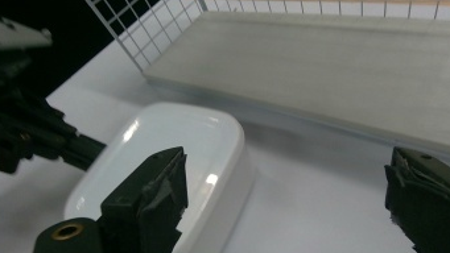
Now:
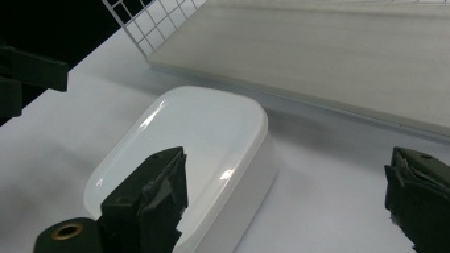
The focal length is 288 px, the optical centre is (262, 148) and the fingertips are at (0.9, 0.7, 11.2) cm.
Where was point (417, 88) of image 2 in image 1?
[411, 105]
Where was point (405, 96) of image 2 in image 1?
[399, 113]
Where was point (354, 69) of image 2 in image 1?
[349, 85]
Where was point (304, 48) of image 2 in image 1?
[299, 63]
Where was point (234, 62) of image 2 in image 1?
[229, 77]
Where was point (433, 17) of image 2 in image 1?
[424, 34]
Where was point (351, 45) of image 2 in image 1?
[346, 61]
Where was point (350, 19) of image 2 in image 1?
[344, 34]
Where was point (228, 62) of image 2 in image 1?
[224, 77]
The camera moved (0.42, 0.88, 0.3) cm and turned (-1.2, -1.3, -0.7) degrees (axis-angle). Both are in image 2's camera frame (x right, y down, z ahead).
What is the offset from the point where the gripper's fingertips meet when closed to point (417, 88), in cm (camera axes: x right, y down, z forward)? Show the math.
In image 1: (411, 105)
Lens distortion: small
With the camera's turn undone = (411, 105) rotated by (1.2, 1.3, 0.7) degrees = (420, 100)
Shift in y = 100 − 88 = 12 px
Pixels from centre = 100 − 148 = -48 px
Depth = (focal length × move down − pixels from centre × move ahead) / shift = (288 × 0.88 − (-48) × 0.3) / 12 = (253.44 − (-14.4)) / 12 = 267.84 / 12 = 22.3 cm
Right of the camera ≈ 12.2 cm
Down from the camera ≈ -4.6 cm
Offset = (right, down, depth) − fingertips = (12.2, -4.6, 22.3) − (0.9, 0.7, 11.2) = (11.3, -5.3, 11.1) cm
Between the fingers? no
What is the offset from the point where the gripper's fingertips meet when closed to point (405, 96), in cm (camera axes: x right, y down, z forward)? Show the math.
In image 1: (399, 113)
Lens distortion: small
With the camera's turn undone = (399, 113) rotated by (1.2, 1.3, 0.7) degrees = (408, 108)
Shift in y = 108 − 96 = 12 px
Pixels from centre = 108 − 148 = -40 px
Depth = (focal length × move down − pixels from centre × move ahead) / shift = (288 × 0.88 − (-40) × 0.3) / 12 = (253.44 − (-12)) / 12 = 265.44 / 12 = 22.1 cm
Right of the camera = (x − centre x) × depth / focal length = (405 − 262) × 22.1 / 288 = 11.0 cm
Down from the camera = (y − centre y) × depth / focal length = (96 − 148) × 22.1 / 288 = -4.0 cm
Offset = (right, down, depth) − fingertips = (11.0, -4.0, 22.1) − (0.9, 0.7, 11.2) = (10.1, -4.7, 10.9) cm
Between the fingers? no
